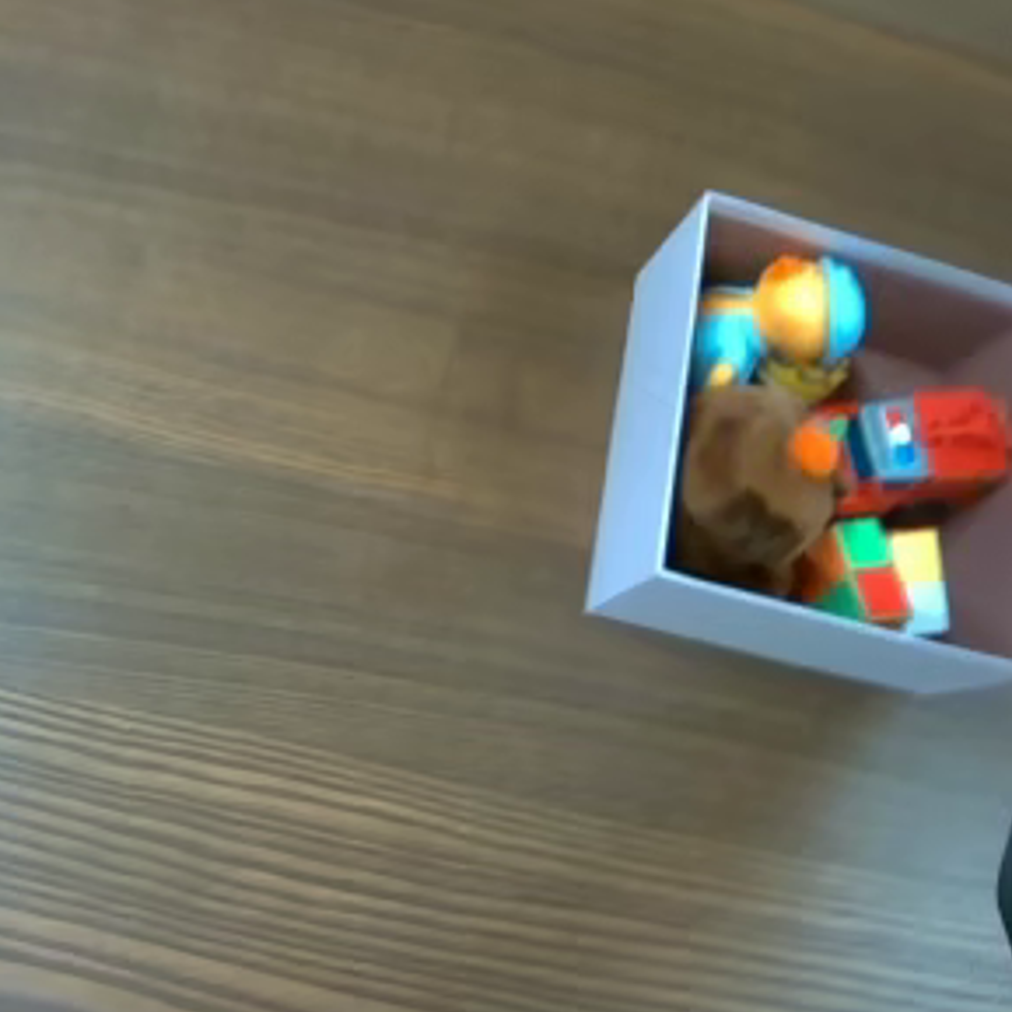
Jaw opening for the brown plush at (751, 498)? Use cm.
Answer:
about 6.4 cm
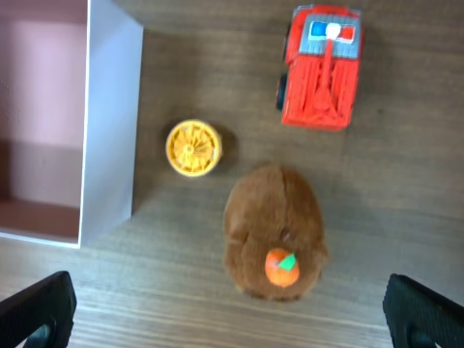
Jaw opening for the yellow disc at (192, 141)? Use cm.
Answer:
about 5.0 cm
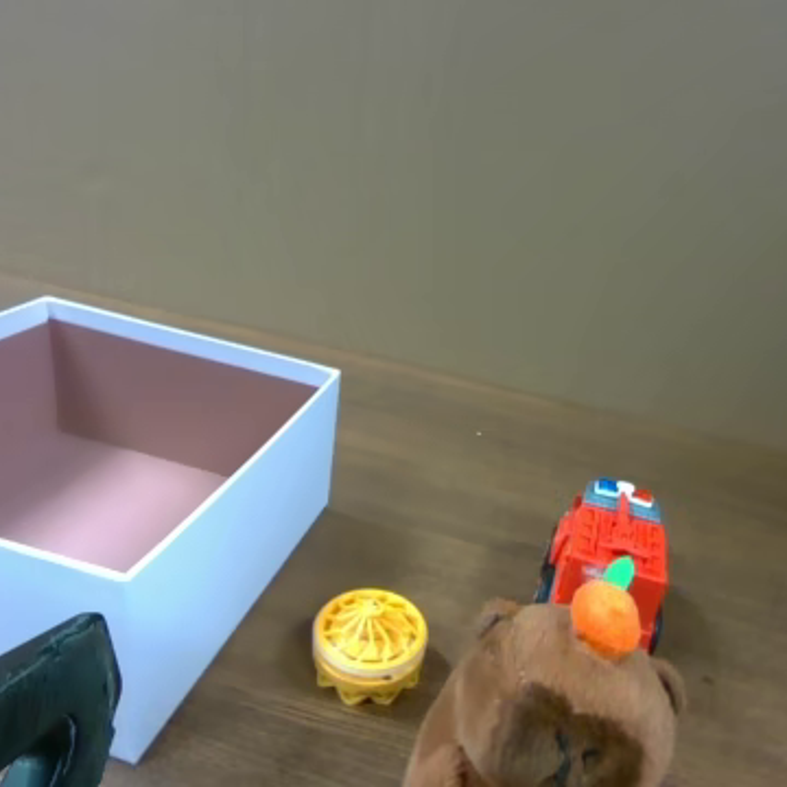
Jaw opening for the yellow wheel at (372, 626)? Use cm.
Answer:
about 4.9 cm
